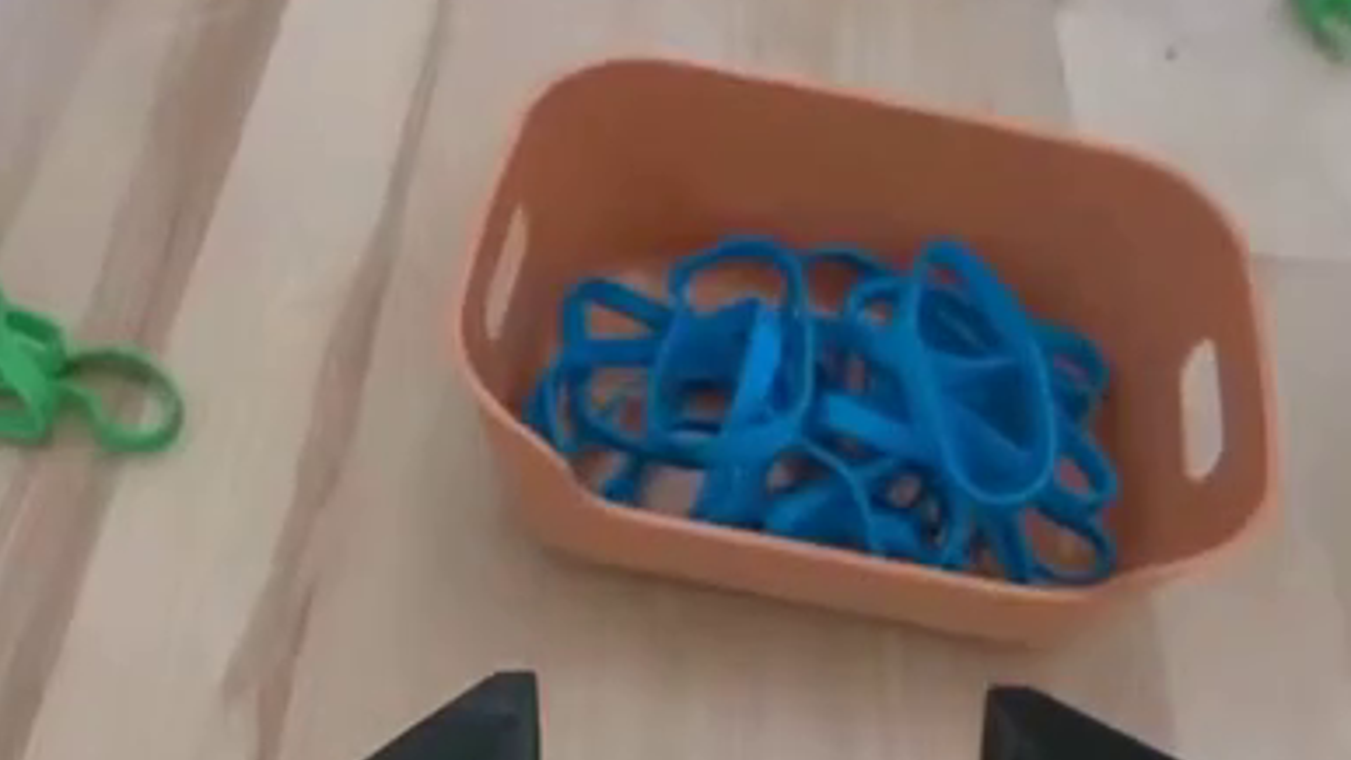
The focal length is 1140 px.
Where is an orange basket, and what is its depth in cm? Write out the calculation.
Location: (673, 155)
Endpoints: (825, 604), (921, 113)
Apparent size = √((921 − 825)² + (604 − 113)²) = 500 px
Actual size ≈ 10.9 cm
Depth = focal length × actual size ÷ apparent size = 1140 × 10.9 ÷ 500 = 24.9 cm
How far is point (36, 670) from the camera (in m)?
0.225
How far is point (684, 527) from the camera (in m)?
0.212
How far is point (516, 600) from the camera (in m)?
0.243
